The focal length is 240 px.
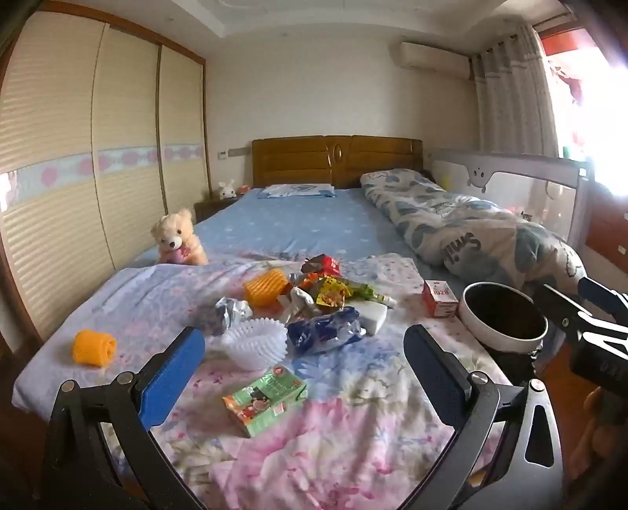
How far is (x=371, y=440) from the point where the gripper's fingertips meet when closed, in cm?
16.5

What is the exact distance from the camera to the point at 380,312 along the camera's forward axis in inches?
13.49

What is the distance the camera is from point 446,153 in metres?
1.67

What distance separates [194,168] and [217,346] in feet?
7.88

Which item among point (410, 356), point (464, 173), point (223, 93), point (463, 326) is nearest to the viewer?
point (410, 356)

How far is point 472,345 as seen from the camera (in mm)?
264

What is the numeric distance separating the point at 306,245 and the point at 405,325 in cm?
69.5

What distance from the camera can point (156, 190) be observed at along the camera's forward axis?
1.72 m

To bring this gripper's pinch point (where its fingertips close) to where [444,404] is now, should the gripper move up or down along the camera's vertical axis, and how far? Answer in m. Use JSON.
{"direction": "down", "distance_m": 0.018}

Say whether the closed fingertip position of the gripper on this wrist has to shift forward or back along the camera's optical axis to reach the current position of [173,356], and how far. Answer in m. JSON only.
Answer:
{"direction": "back", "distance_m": 0.050}

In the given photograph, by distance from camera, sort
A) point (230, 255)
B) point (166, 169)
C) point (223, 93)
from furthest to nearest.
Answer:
point (223, 93), point (166, 169), point (230, 255)

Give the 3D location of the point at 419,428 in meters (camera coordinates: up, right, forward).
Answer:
(-0.173, 0.118, 0.178)

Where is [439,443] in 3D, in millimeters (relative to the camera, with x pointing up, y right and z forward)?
(-181, 133, 155)

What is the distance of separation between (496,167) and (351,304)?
1339 millimetres

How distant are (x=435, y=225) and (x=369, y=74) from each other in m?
2.16

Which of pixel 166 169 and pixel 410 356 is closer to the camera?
pixel 410 356

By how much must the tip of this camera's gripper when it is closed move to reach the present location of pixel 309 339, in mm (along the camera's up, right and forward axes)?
(-72, 10, 175)

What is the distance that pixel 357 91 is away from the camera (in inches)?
79.52

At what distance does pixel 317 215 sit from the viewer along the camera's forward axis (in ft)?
5.03

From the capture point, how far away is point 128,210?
141.6 centimetres

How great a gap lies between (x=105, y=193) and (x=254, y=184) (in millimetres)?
1565

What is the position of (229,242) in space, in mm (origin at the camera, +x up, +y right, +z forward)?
(78, -371, 1186)

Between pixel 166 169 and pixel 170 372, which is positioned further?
pixel 166 169

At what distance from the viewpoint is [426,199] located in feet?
4.14

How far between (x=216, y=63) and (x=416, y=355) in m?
3.23

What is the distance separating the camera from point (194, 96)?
6.767ft
